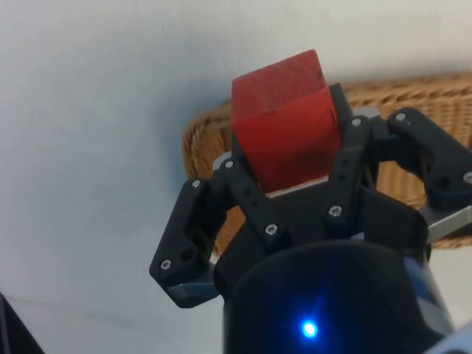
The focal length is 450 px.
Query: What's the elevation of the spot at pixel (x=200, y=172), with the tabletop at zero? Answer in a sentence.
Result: Relative to the tabletop, the height of the spot at pixel (x=200, y=172) is 63mm.
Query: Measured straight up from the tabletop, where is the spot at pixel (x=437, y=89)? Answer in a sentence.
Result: Relative to the tabletop, the height of the spot at pixel (x=437, y=89) is 62mm.
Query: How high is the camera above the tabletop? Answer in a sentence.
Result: The lens's height over the tabletop is 369mm.
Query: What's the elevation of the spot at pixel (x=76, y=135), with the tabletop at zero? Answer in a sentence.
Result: Relative to the tabletop, the height of the spot at pixel (x=76, y=135) is 0mm.
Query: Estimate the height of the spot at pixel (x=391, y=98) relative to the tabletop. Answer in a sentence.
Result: Relative to the tabletop, the height of the spot at pixel (x=391, y=98) is 65mm.
